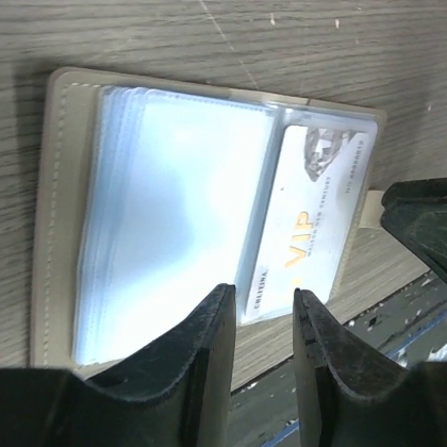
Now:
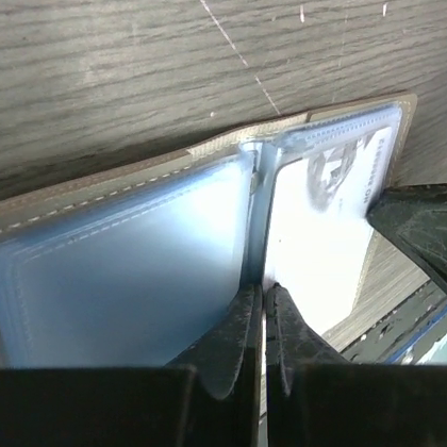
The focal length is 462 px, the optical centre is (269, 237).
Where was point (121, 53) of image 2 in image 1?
[149, 30]
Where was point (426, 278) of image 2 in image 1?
[410, 277]
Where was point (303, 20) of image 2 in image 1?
[273, 24]
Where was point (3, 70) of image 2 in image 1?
[80, 31]
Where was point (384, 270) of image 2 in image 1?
[365, 256]
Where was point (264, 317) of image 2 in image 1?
moved
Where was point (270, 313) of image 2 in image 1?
on the gripper
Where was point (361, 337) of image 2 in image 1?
[349, 323]
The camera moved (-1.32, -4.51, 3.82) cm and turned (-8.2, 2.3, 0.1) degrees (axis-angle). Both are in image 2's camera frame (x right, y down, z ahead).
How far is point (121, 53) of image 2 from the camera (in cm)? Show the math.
Match in image 1: (149, 30)
Lens distortion: small
Without the rotation = (149, 30) rotated by (8.2, -2.3, -0.1) degrees = (118, -58)
Parallax in y = -58 - 53 = -111 px
Pixels from centre = -58 - 237 = -295 px
Depth = (focal length * move down - pixels from centre * move ahead) / parallax = (462 * (-4.51) - (-295) * 3.82) / (-111) = (-2083.62 - (-1126.9)) / (-111) = -956.72 / (-111) = 8.6 cm
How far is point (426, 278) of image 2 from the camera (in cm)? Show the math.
Match in image 1: (410, 277)
Lens distortion: small
Without the rotation = (410, 277) rotated by (8.2, -2.3, -0.1) degrees = (390, 210)
Parallax in y = 210 - 278 = -68 px
Pixels from centre = 210 - 237 = -27 px
Depth = (focal length * move down - pixels from centre * move ahead) / parallax = (462 * (-4.51) - (-27) * 3.82) / (-68) = (-2083.62 - (-103.14)) / (-68) = -1980.48 / (-68) = 29.1 cm
